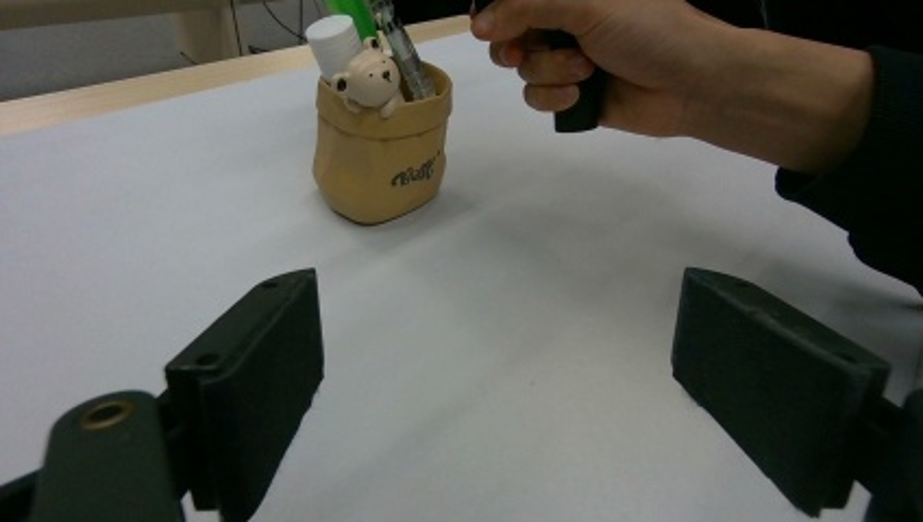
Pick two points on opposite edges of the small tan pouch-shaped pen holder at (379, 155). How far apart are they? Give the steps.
Real size ≈ 7.4 cm
Opposite edges: (316, 143), (442, 143)
Size in pixels = 442 − 316 = 126 px
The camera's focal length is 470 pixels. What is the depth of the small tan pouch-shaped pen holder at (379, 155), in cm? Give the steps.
Distance = focal length × real size / size in pixels = 470 × 7.4 / 126 = 27.6 cm
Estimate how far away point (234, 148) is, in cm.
33.5
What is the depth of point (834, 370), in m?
0.065
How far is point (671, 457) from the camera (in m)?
0.208
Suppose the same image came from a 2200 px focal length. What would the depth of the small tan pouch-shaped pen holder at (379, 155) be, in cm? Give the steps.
Distance = focal length × real size / size in pixels = 2200 × 7.4 / 126 = 129.2 cm
